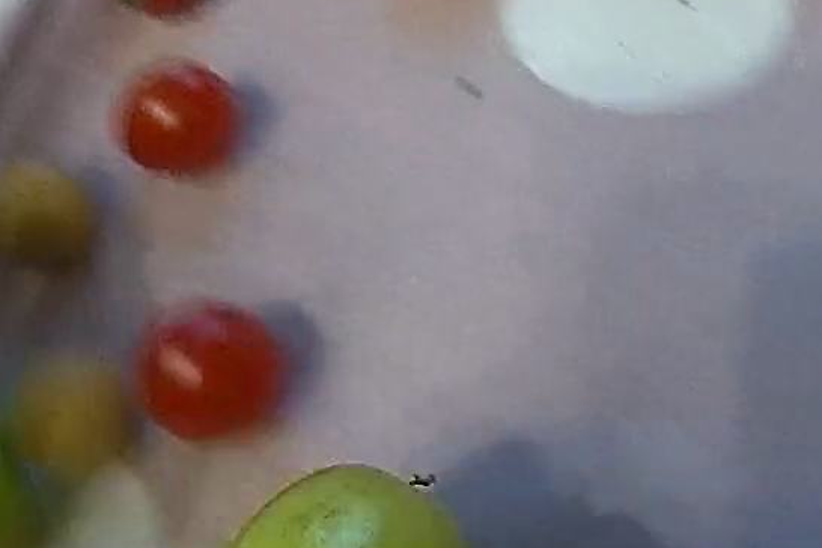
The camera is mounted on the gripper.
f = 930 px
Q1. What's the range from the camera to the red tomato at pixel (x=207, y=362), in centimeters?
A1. That's 16.6 cm.

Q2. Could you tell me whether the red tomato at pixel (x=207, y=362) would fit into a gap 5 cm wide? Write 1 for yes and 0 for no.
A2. 1

